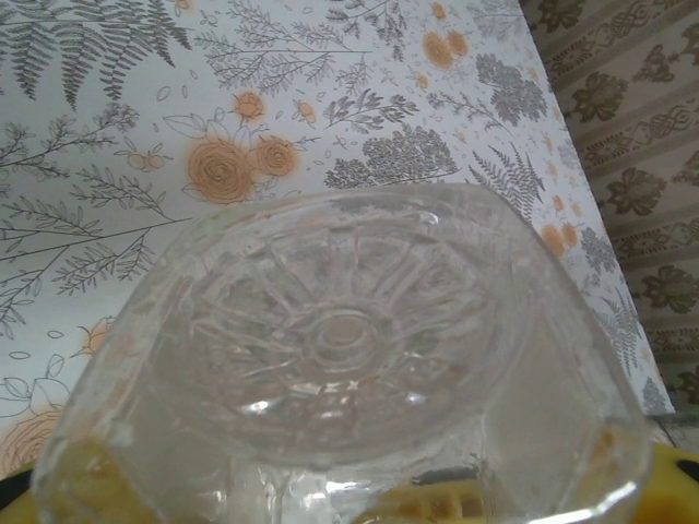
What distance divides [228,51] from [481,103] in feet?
0.901

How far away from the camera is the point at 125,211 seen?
23.2cm

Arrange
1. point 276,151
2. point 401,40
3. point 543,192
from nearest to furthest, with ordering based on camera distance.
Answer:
point 276,151
point 401,40
point 543,192

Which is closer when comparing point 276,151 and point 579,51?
point 276,151

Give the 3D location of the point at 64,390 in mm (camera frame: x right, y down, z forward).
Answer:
(-136, 60, 199)

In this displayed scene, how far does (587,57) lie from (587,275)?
1.037 ft

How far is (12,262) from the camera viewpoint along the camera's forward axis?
199mm

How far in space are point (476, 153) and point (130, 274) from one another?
336mm

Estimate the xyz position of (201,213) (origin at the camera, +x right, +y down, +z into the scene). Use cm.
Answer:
(-9.1, -3.0, 25.5)

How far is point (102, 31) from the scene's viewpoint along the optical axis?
24.7 cm

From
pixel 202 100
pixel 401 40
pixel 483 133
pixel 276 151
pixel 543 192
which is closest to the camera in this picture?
pixel 202 100

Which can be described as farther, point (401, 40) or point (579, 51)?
point (579, 51)

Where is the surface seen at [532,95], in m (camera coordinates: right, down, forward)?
(0.220, -0.206, 0.519)

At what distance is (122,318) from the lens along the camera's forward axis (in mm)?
215

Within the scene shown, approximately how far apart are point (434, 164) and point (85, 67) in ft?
0.885

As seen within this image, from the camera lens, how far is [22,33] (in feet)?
0.734

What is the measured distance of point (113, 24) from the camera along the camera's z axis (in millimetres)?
252

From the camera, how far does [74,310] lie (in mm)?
208

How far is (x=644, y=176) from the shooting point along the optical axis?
0.560m

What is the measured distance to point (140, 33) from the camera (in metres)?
0.260

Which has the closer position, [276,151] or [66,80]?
[66,80]

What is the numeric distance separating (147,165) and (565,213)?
445mm
